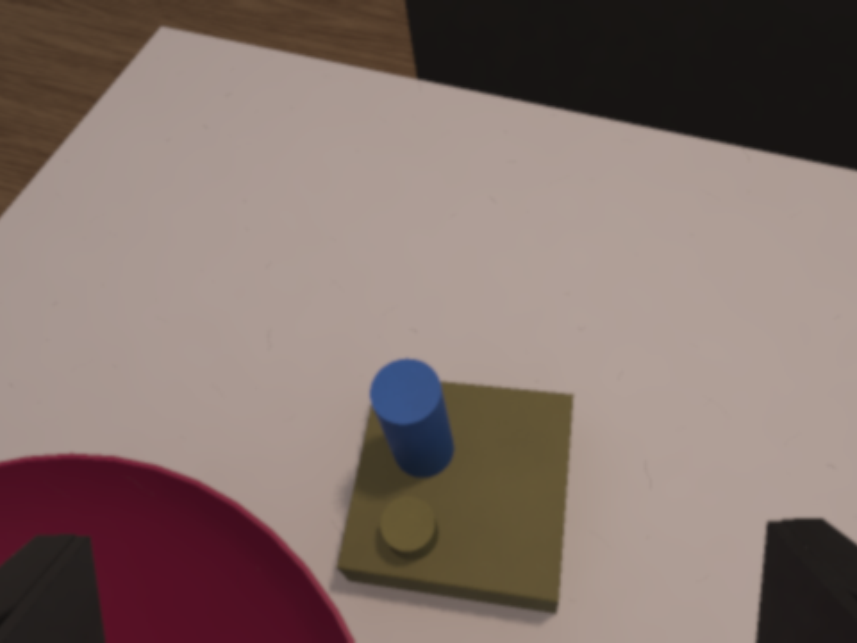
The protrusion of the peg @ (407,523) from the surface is 0.012 m.
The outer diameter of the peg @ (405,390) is 0.022 m.
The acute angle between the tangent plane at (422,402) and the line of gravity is 89°.
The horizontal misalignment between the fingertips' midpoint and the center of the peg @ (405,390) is 0.079 m.
